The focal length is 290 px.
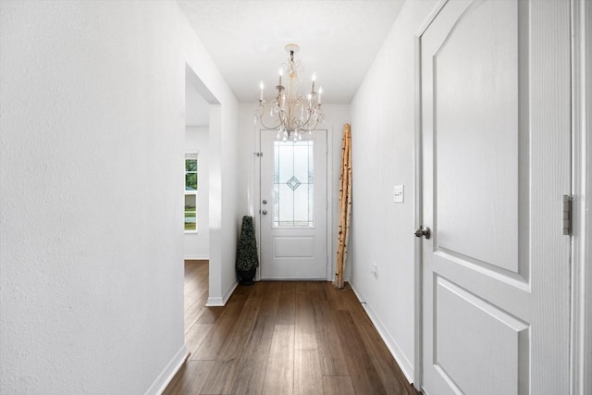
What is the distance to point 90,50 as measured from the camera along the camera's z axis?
111 cm

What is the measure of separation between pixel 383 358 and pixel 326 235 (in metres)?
2.11

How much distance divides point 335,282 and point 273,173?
1.69 metres

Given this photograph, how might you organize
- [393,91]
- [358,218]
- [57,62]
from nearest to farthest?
[57,62], [393,91], [358,218]

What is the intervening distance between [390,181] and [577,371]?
5.16 ft

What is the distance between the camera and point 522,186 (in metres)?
0.94

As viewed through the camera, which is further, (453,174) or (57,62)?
(453,174)

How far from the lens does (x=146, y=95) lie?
1541 millimetres

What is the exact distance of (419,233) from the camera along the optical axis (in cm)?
164

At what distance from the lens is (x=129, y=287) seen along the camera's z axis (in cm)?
138

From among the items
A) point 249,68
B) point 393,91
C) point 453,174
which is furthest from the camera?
point 249,68

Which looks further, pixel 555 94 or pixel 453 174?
pixel 453 174

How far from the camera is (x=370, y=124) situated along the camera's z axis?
288 centimetres

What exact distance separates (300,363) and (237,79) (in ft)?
9.15

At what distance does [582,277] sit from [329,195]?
3.30m

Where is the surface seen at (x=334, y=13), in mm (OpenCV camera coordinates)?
(270, -1295, 2041)

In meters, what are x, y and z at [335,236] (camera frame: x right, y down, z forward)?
(0.54, 0.54, 4.02)

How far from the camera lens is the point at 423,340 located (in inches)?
64.7

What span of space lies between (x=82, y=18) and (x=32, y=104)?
16.5 inches

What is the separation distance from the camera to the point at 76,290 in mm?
1048

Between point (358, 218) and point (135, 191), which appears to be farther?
point (358, 218)

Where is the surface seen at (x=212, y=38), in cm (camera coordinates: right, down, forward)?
(-68, -129, 236)

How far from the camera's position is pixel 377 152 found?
2594 millimetres
